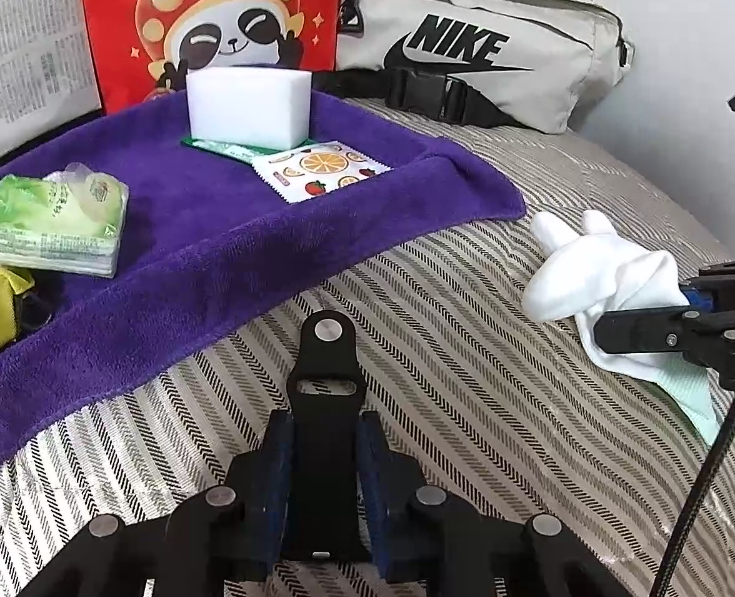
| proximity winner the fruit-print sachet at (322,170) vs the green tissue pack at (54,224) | the green tissue pack |
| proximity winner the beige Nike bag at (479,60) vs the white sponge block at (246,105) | the white sponge block |
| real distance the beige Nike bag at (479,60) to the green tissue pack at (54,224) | 14.6 inches |
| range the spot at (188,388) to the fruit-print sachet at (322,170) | 5.4 inches |
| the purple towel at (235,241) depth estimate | 5.1 inches |
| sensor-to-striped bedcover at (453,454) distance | 4.9 inches |
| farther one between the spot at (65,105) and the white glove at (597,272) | the spot at (65,105) |
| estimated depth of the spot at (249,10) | 9.7 inches |
